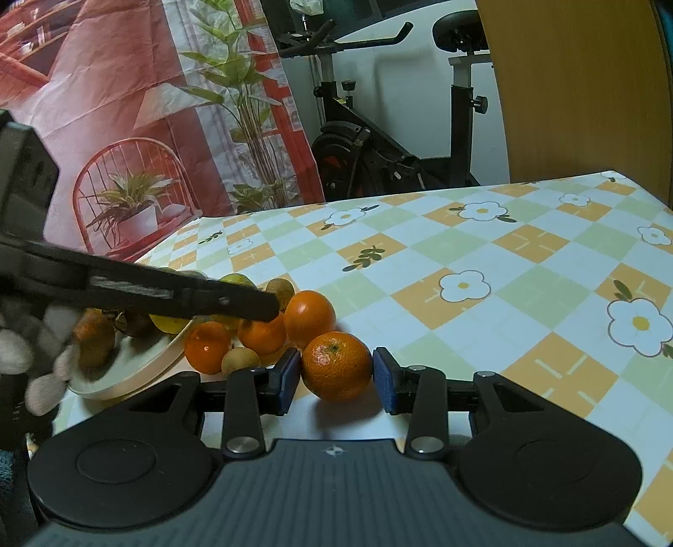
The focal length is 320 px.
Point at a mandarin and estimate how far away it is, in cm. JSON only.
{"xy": [337, 365], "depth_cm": 13.6}
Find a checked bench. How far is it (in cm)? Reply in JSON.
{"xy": [526, 269], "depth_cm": 21.4}
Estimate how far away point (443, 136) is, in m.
1.137
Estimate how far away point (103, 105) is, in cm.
67.7
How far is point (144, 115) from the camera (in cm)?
78.3
